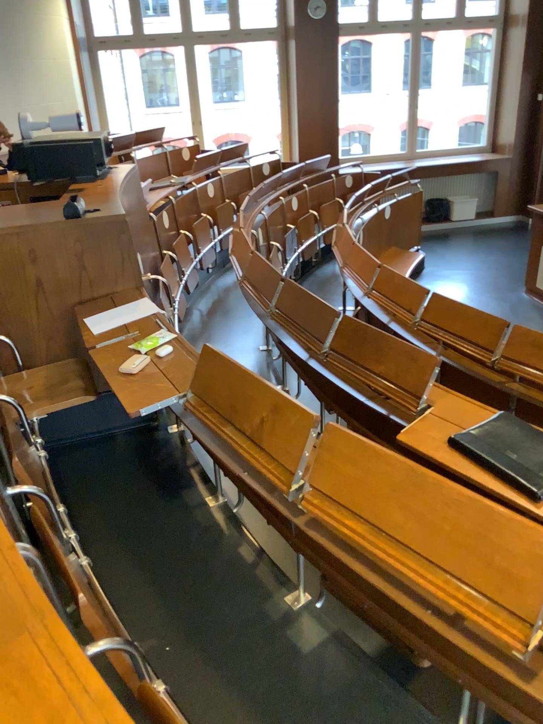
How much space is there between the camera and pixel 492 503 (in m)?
1.24

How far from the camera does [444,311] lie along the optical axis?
3.16m

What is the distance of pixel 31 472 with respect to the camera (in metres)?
1.81

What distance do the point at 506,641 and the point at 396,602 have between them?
0.35m

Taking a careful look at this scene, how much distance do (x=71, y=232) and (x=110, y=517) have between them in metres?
1.30

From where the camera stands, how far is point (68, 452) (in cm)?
302

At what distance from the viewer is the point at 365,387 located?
8.01 ft

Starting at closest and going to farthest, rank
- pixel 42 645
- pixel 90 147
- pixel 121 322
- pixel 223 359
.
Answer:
pixel 42 645
pixel 223 359
pixel 121 322
pixel 90 147

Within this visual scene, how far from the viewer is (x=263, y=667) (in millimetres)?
1859

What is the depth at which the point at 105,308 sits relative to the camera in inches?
109

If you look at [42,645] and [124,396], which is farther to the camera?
[124,396]

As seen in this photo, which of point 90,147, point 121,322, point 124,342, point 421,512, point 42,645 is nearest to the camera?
point 42,645

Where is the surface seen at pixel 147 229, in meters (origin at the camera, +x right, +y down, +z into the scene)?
(-0.90, -0.92, 4.39)

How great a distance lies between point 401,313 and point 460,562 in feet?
8.22

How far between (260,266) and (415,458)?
5.23 ft

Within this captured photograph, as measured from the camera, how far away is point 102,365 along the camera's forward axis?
2.21 meters

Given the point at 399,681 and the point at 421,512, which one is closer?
the point at 421,512

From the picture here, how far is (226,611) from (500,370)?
171cm

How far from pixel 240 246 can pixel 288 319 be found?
93 cm

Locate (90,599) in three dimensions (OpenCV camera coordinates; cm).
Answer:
(-41, 56, 137)

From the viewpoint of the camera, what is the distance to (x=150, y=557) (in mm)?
2320

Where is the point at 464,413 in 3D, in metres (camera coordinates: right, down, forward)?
(0.67, 0.20, 2.08)

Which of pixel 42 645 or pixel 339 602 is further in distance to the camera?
pixel 339 602
